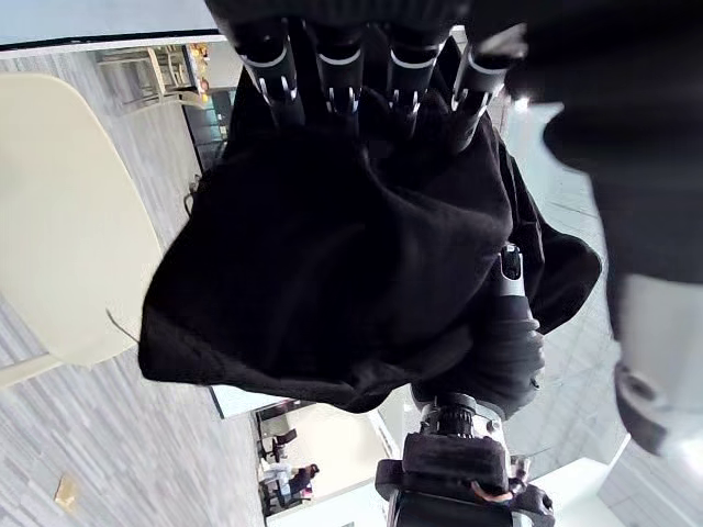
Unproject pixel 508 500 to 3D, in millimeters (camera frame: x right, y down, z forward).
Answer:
(62, 96, 141)

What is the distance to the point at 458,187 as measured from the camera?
0.13 metres

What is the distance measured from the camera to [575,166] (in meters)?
0.10

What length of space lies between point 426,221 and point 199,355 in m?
0.10

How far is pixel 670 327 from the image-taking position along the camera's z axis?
0.13 meters

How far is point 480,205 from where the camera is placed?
0.13 m

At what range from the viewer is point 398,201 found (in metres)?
0.12

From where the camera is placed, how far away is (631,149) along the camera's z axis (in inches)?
3.36

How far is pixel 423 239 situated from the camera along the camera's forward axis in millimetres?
119

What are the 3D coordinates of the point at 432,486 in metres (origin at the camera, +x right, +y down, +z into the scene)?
(0.031, 0.094, 0.147)

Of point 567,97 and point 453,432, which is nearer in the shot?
point 567,97

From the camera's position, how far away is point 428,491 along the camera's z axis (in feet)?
0.48

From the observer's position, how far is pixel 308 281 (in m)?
0.12

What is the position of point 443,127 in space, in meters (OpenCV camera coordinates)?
(0.032, -0.057, 0.131)

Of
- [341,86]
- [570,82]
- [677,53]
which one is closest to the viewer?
[677,53]

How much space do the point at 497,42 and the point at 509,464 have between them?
0.536 ft

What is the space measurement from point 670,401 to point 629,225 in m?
0.13

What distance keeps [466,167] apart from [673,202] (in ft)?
0.21

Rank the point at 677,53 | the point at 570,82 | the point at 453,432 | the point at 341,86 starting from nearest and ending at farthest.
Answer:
the point at 677,53
the point at 570,82
the point at 341,86
the point at 453,432

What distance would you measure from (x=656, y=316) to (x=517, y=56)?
0.12 meters

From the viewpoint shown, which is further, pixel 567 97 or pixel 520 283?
pixel 520 283

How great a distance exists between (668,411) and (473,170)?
0.594 ft

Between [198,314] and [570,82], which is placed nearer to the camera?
[570,82]
